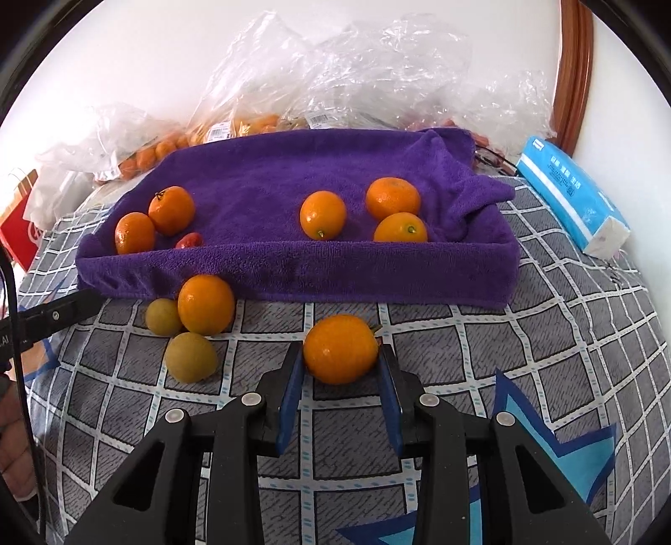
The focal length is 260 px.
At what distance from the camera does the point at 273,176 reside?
24.6cm

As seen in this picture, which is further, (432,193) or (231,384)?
(432,193)

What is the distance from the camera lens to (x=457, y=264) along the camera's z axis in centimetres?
12.9

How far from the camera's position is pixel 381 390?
96 millimetres

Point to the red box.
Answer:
(19, 235)

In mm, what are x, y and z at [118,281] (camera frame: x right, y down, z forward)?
(-161, -4, 136)

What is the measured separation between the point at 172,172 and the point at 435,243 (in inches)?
11.62

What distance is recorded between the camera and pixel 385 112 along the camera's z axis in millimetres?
277

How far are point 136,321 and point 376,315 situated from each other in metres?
0.161

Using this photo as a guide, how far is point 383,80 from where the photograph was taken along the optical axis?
0.787 feet

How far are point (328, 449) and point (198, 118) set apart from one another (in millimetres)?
462

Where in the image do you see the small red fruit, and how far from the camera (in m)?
[190,240], 0.151 m

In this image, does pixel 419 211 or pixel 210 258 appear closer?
pixel 210 258

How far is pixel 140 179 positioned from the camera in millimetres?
296

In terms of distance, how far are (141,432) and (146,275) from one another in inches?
3.77

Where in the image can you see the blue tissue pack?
(570,197)

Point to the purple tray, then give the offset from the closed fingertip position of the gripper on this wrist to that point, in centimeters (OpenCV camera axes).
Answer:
[302, 273], offset (-2.1, -4.3, 0.5)

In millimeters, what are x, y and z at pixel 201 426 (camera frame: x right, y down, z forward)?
(-45, 46, 66)

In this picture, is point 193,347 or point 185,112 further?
point 185,112

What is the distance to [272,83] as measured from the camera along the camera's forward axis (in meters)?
0.292

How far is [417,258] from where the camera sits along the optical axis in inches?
5.05
